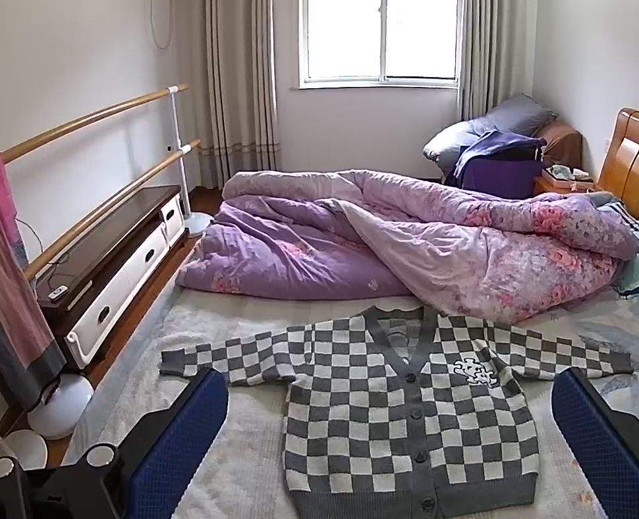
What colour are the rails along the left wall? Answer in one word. Brown
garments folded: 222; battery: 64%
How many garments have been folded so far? 222 garments
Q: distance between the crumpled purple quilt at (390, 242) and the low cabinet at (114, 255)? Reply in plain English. Straight line: 1.53 m.
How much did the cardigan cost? I can't tell from the photo.
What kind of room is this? It is a bedroom with a large bed near a window.
